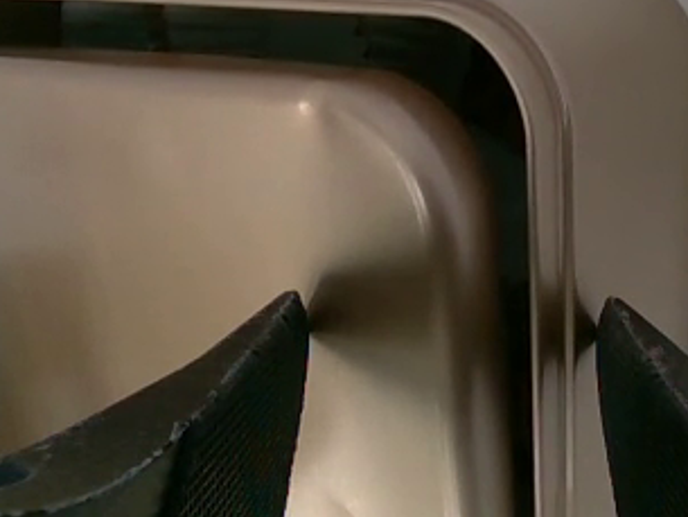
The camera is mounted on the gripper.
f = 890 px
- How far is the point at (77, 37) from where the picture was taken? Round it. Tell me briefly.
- About 0.21 m from the camera.
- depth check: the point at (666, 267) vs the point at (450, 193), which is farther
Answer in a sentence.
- My answer is the point at (666, 267).
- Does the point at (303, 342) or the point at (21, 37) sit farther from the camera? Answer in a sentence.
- The point at (21, 37) is further.
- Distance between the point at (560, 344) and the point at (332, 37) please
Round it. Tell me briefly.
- Around 0.07 m, point to point.
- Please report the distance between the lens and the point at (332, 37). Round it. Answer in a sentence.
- The depth is 0.15 m.
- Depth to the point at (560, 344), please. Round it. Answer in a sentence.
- The point at (560, 344) sits about 0.13 m away.
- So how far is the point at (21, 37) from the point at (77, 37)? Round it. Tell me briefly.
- Somewhere around 0.02 m.
